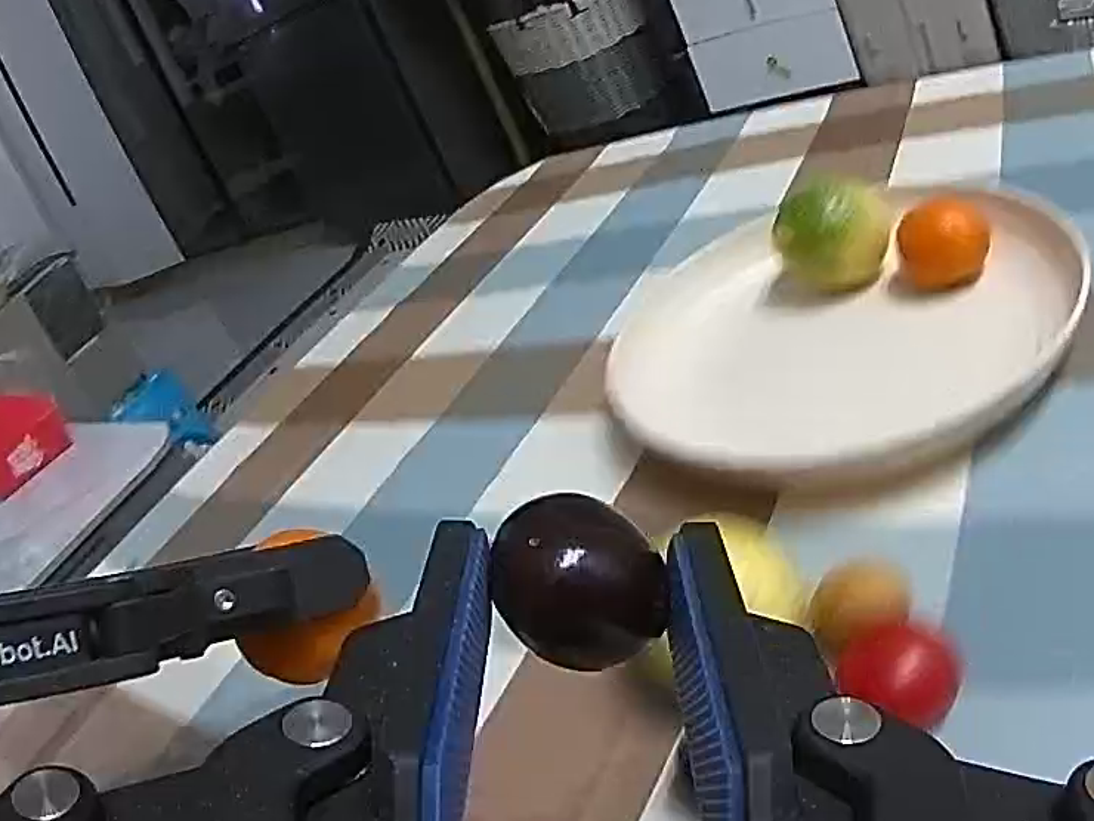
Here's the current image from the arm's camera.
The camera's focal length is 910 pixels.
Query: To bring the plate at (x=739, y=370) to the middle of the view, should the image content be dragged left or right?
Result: left
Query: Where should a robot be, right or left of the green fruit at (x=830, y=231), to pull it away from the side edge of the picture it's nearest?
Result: left
